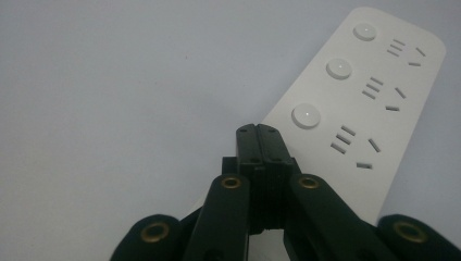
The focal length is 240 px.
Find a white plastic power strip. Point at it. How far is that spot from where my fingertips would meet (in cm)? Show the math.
Where the fingertips would meet: at (248, 144), depth ≈ 11.2 cm
White plastic power strip: at (364, 102), depth ≈ 12.5 cm
Forward = object depth - fingertip depth = 12.5 - 11.2 = 1.3 cm
Right of the fingertips ≈ 6.3 cm
Down from the fingertips ≈ -2.1 cm
Straight-line distance = √(forward² + right² + down²) = √(1.3² + 6.3² + (-2.1)²) = 6.8 cm
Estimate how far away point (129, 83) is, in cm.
16.5
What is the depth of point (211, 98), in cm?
16.2
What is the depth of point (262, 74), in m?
0.17
